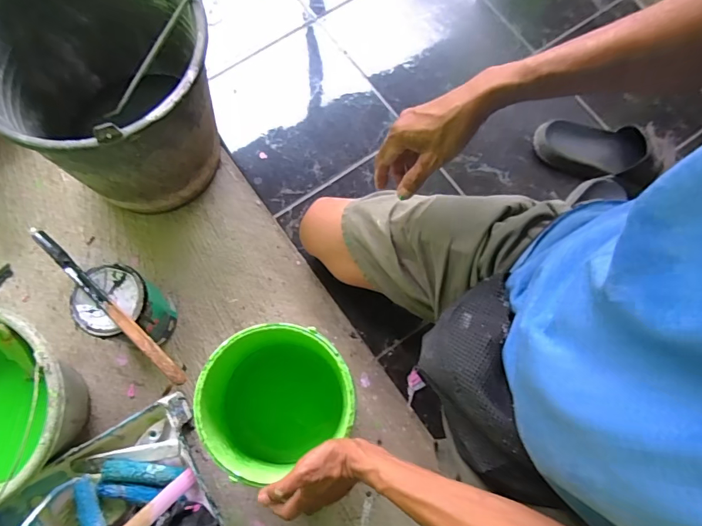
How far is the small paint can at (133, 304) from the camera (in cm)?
63.2
